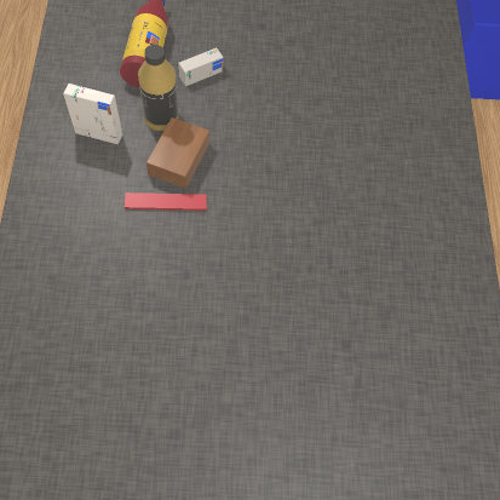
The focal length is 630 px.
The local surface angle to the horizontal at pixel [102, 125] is 90 degrees.
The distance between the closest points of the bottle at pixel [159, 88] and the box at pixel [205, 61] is 5 centimeters.
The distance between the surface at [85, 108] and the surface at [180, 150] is 16 centimeters.
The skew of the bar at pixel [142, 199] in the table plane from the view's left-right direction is 0 degrees.
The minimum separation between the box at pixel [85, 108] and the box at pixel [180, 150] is 7 centimeters.
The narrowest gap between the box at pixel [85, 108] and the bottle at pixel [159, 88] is 5 centimeters.
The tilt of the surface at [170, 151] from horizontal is 0 degrees.
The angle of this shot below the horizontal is 63 degrees.
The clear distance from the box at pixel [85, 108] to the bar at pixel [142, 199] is 10 centimeters.
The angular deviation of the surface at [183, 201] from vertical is 89 degrees.
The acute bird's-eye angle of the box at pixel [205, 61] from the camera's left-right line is 30 degrees.
